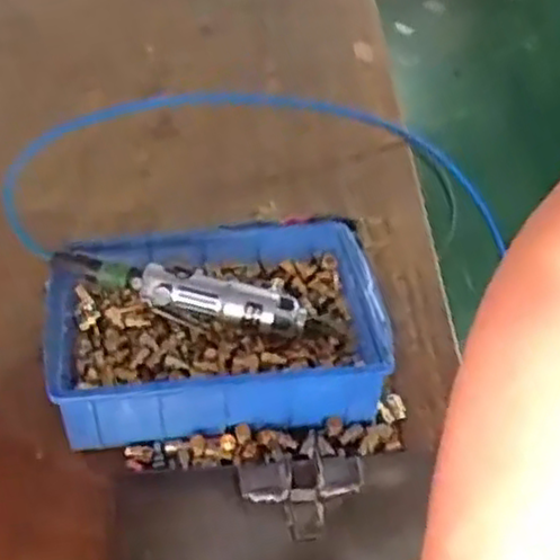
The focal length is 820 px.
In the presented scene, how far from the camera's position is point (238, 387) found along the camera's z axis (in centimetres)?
67.2

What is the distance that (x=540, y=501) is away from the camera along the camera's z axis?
0.379m

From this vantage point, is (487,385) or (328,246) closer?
(487,385)

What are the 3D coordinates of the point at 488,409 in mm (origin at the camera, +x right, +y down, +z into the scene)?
(94, 59, 374)

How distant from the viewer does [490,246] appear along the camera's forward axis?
158.8 centimetres

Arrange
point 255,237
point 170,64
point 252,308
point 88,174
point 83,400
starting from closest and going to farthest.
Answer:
point 83,400
point 252,308
point 255,237
point 88,174
point 170,64

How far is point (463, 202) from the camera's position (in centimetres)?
154.4

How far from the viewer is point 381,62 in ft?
3.982

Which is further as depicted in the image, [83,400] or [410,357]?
[410,357]

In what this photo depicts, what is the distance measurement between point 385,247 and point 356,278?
0.156 metres

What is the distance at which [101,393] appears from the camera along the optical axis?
2.118 ft

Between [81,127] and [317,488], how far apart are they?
0.508 m

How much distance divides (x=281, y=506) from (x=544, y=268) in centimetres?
35.2

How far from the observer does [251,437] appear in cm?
70.7

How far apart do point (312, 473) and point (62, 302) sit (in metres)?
0.282

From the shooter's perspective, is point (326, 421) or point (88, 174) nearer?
point (326, 421)

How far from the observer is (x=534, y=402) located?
37.1cm

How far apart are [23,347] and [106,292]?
11.6 cm

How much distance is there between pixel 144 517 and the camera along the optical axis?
0.629 m

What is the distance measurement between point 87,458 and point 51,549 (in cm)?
9.0

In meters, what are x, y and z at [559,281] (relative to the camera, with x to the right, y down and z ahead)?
(0.125, 0.001, 0.375)

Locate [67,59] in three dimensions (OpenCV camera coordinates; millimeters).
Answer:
(-330, -342, 1251)

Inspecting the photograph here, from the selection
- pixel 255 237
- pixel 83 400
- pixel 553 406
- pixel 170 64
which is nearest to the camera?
pixel 553 406
